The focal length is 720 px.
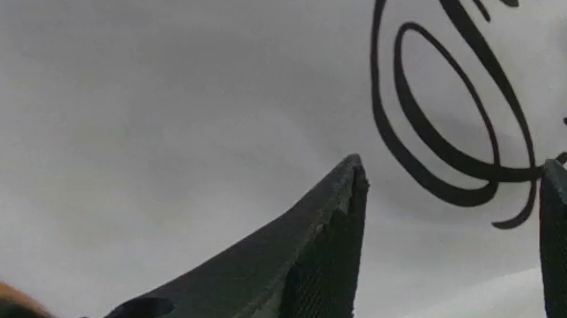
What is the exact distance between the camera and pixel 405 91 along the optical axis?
191mm

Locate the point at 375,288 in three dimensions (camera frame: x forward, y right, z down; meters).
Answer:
(0.228, 0.029, 0.040)

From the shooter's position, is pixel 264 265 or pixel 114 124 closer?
pixel 264 265

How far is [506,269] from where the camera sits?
0.216 meters

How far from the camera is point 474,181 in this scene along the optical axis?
0.202 m

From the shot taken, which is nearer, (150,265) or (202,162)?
(202,162)

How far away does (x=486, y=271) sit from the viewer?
0.218 metres

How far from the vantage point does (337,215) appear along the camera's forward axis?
0.377 ft

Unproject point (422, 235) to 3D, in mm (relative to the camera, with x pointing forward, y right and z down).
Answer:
(215, 42, 23)

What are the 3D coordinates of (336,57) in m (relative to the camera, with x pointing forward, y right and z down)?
(0.190, 0.014, -0.027)

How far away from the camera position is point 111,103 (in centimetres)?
20.8

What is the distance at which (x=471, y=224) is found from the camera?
0.210 m

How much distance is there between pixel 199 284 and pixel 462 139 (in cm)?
12.2

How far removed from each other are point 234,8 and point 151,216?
0.233 ft

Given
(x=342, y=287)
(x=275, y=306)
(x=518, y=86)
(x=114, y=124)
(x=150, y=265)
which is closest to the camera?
(x=275, y=306)

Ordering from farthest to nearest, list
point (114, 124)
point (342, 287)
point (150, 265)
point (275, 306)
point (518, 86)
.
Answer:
point (150, 265)
point (114, 124)
point (518, 86)
point (342, 287)
point (275, 306)

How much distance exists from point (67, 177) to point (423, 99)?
0.338 feet

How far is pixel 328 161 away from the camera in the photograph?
0.677 feet

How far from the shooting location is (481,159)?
19.8 cm

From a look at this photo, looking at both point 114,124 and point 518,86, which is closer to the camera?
point 518,86

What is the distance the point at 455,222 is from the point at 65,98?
4.45 inches

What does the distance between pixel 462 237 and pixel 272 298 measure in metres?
0.142
